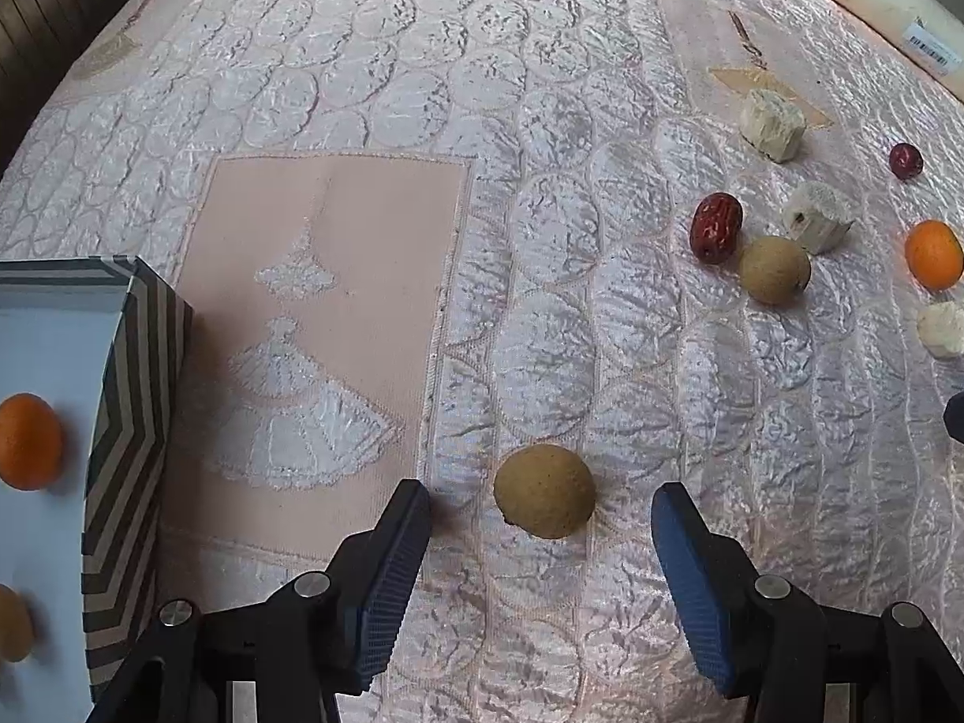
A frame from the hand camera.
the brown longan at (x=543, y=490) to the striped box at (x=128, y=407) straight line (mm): 112
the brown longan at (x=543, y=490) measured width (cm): 2.6
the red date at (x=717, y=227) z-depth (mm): 146
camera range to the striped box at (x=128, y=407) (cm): 9.4
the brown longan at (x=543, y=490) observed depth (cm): 11.2
